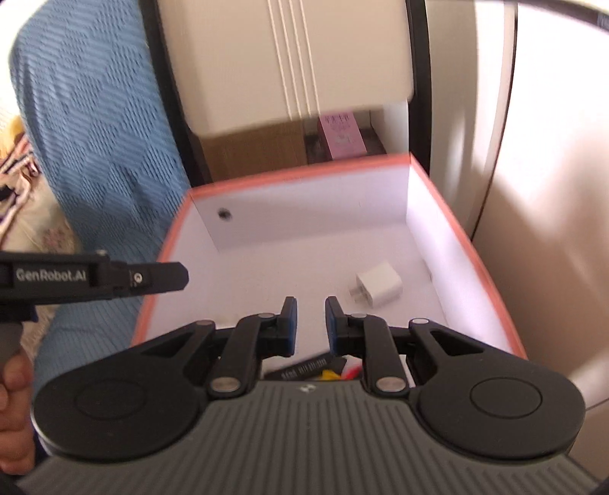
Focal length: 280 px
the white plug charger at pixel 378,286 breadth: 59 millimetres
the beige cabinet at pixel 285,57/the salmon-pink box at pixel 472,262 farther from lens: the beige cabinet
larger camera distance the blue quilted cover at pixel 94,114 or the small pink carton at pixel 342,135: the small pink carton
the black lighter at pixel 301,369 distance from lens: 267 millimetres
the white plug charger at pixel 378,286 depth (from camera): 308 millimetres
